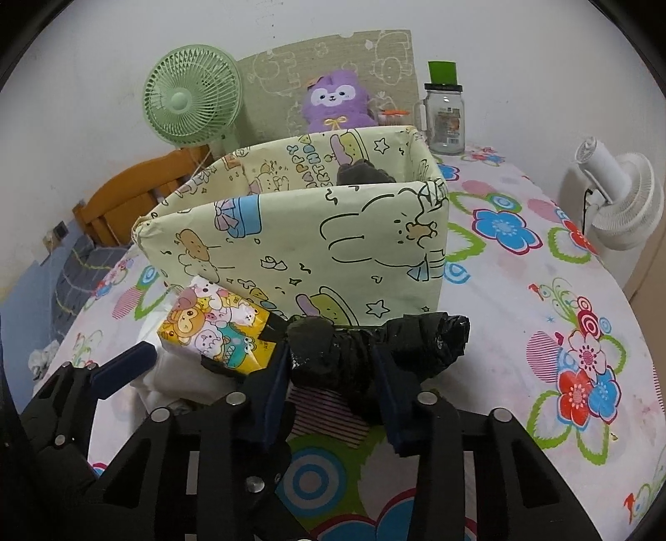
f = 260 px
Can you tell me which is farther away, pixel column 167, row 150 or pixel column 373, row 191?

Pixel column 167, row 150.

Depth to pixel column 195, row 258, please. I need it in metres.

Its depth is about 0.141m.

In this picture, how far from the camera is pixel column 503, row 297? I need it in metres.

Around 0.160m.

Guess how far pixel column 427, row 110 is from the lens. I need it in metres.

Looks like 0.363m.

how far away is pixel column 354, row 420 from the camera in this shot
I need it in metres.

I'd say 0.124m.

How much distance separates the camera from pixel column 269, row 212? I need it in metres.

The depth is 0.109m.

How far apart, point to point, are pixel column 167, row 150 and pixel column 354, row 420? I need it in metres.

Looks like 0.841m.

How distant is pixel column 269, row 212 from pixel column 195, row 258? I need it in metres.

approx 0.066m

